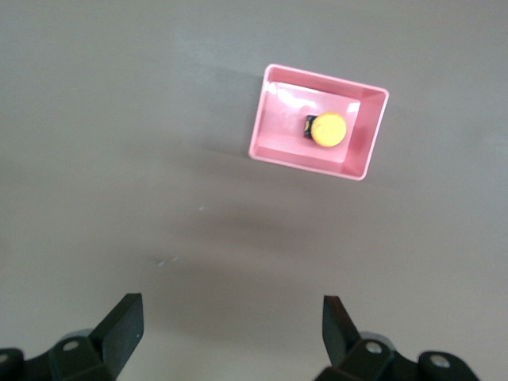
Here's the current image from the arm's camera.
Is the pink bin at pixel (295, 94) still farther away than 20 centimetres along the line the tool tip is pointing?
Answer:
yes
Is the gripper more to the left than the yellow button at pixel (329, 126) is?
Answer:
yes
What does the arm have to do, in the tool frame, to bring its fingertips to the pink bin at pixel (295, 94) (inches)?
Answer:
In the end effector's own frame, reaching the pink bin at pixel (295, 94) takes a move of 2.6 inches to the right, 6.3 inches up and 10.7 inches forward.
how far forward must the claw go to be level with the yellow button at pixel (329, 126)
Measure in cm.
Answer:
Around 19.8 centimetres to go.
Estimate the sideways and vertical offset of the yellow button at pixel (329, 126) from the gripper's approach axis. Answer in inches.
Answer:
The gripper should go 3.8 inches to the right and 4.4 inches up.
